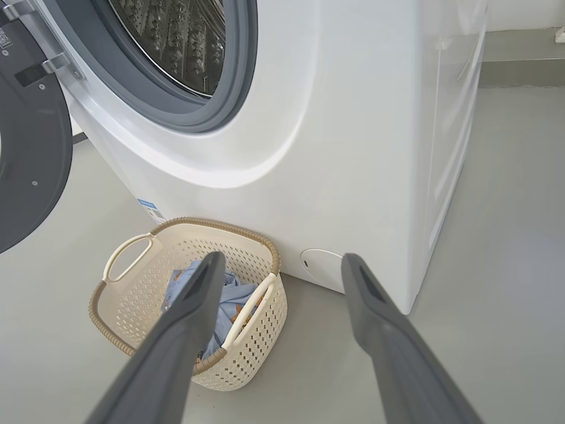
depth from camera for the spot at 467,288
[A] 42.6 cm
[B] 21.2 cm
A
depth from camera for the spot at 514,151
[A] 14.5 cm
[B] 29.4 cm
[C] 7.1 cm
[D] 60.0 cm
D
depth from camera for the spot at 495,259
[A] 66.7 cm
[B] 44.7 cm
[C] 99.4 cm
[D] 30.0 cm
B
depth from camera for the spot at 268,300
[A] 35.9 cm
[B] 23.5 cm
A
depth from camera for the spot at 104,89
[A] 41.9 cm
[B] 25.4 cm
A
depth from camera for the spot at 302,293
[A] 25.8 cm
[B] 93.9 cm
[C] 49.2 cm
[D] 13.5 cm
C
